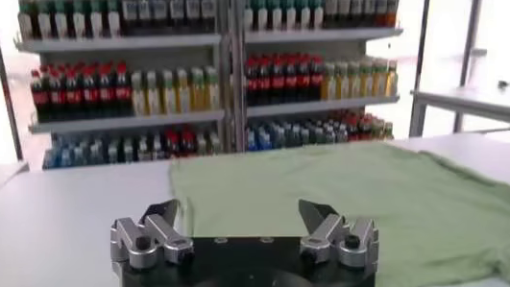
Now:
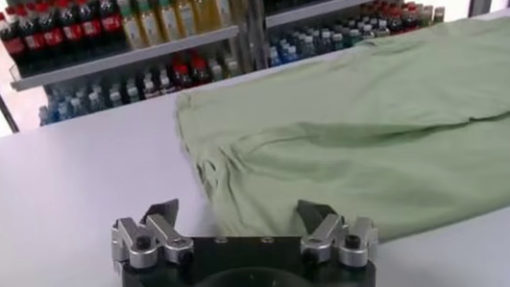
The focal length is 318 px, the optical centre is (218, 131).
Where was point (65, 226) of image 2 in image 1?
[86, 224]
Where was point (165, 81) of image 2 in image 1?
[157, 145]
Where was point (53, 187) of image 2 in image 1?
[77, 203]
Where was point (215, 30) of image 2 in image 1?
[206, 111]
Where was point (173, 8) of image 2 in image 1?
[175, 89]
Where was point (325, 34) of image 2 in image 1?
[295, 128]
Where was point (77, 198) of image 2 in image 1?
[93, 211]
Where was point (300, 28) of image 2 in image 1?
[276, 120]
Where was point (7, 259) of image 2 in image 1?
[51, 236]
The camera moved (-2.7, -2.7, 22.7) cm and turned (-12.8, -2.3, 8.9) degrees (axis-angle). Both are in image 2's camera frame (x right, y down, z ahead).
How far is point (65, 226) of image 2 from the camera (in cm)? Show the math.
Match in image 1: (86, 224)
Lens distortion: small
Corrected for the turn = (86, 224) rotated by (12.8, 2.3, -8.9) degrees = (116, 167)
Parallax in y = 167 - 226 = -59 px
Pixels from centre = 167 - 131 = 36 px
Depth = (focal length × move down - pixels from centre × move ahead) / parallax = (318 × (-2.7) - 36 × 22.7) / (-59) = (-858.6 - 817.2) / (-59) = -1675.8 / (-59) = 28.4 cm
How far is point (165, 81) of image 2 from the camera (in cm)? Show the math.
Match in image 1: (157, 145)
Lens distortion: small
Corrected for the turn = (157, 145) rotated by (12.8, 2.3, -8.9) degrees = (167, 82)
Parallax in x = 167 - 165 = 2 px, too small to triangulate
Depth ≈ 131.8 cm
